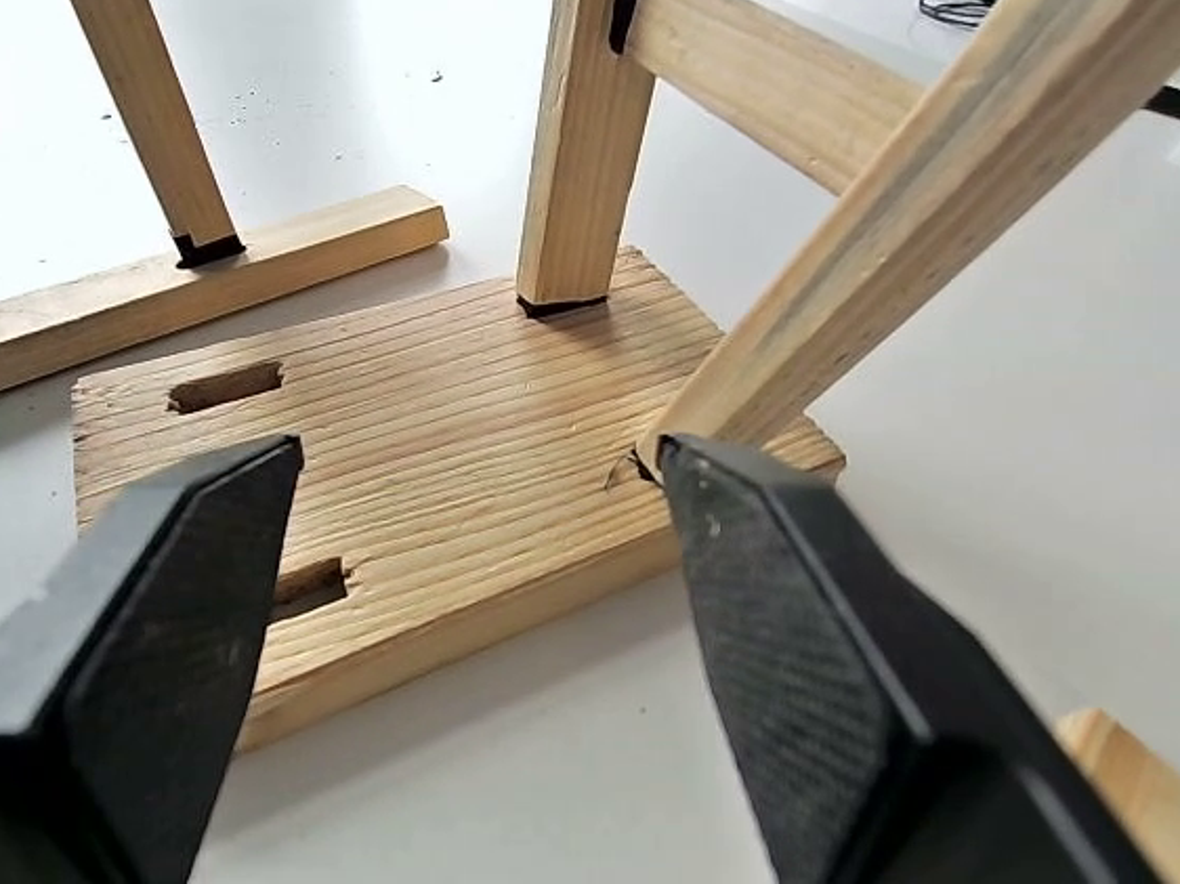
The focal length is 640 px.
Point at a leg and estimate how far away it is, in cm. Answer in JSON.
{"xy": [595, 91], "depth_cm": 20.2}
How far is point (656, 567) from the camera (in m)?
0.203
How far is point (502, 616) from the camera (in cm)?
18.3
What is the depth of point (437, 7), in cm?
52.8
